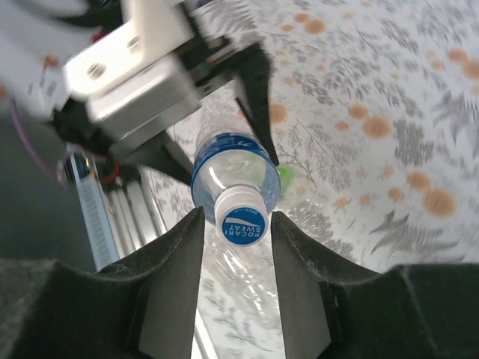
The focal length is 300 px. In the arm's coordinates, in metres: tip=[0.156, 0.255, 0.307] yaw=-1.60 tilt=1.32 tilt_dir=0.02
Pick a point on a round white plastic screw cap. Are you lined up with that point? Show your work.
Round white plastic screw cap: pixel (241, 217)
Going straight down, the gripper lands at: (242, 224)
Gap right in the image ≈ 0.000 m
Gap up in the image ≈ 0.003 m
Image right, in the arm's axes = (cos(yaw), sin(yaw)) = (cos(-1.60), sin(-1.60)) = (-0.029, -1.000)
Image up, in the arm's axes = (-sin(yaw), cos(yaw)) = (1.000, -0.029)
Move = gap right * image right + gap up * image up = 0.000 * (-0.029, -1.000) + 0.003 * (1.000, -0.029) = (0.003, 0.000) m
Goal = tip + move = (0.156, 0.255) + (0.003, 0.000) = (0.159, 0.255) m
Length of the move = sqrt(0.003^2 + 0.000^2) = 0.003 m
Lined up (within 0.02 m)? 0.003 < 0.02, so yes
